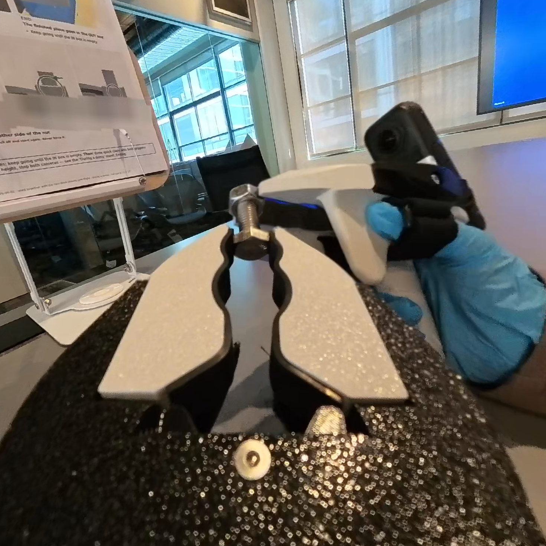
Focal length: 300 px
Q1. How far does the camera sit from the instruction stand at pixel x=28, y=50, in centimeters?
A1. 32.1 centimeters

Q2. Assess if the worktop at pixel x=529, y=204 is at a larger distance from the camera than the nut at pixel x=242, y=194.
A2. Yes

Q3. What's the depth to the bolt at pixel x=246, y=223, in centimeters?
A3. 13.0 centimeters

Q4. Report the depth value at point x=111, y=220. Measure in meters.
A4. 3.077 meters

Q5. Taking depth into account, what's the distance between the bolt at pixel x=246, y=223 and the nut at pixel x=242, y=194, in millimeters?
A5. 17 millimeters

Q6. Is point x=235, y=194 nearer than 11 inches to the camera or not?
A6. Yes

